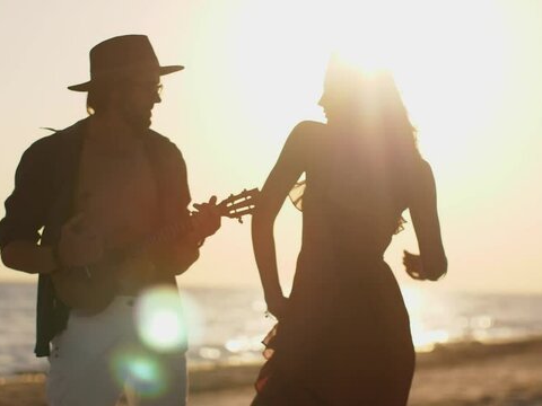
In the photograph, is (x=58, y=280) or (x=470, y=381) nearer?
(x=58, y=280)

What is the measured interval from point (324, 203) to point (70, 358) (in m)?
1.38

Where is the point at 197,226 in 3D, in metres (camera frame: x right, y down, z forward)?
(-0.32, 0.10, 5.43)

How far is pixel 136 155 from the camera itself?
5.46 m

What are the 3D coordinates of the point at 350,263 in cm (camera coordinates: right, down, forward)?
(30, 22, 466)

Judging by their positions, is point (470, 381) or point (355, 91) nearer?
point (355, 91)

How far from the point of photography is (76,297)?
17.1 ft

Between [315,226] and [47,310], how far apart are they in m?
1.35

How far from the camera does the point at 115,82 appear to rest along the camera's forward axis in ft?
17.8

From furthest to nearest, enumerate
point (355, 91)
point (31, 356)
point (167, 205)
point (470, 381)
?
1. point (31, 356)
2. point (470, 381)
3. point (167, 205)
4. point (355, 91)

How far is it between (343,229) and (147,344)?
3.78 feet

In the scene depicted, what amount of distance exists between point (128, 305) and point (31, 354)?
48.5 meters

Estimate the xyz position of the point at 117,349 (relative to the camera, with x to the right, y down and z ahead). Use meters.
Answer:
(-0.65, 0.62, 5.27)

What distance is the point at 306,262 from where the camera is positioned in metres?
4.66

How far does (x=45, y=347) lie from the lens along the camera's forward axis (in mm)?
5293

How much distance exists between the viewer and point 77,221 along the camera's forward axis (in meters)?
5.20

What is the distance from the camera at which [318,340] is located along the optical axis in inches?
183

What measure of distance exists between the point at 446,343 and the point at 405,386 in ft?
91.6

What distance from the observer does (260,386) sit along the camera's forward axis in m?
4.70

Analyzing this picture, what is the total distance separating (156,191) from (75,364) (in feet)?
2.74

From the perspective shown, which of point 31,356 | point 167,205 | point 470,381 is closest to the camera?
point 167,205

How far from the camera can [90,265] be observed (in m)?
5.24
